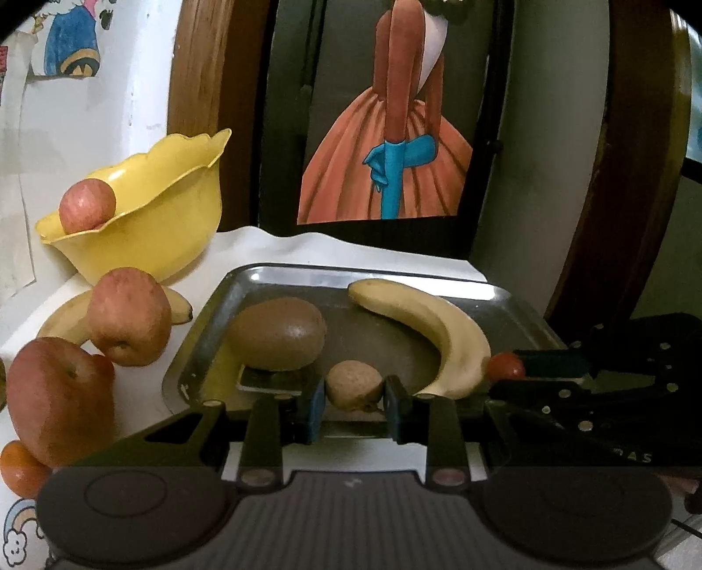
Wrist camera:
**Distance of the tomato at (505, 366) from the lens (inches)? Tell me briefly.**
Close to 7.0 inches.

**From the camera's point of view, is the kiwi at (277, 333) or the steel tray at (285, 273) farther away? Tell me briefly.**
The steel tray, by depth.

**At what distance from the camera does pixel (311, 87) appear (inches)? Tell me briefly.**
Approximately 22.2 inches.

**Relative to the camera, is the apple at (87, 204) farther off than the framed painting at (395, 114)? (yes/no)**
No

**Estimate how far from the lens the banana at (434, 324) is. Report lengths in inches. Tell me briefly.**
About 9.3 inches.

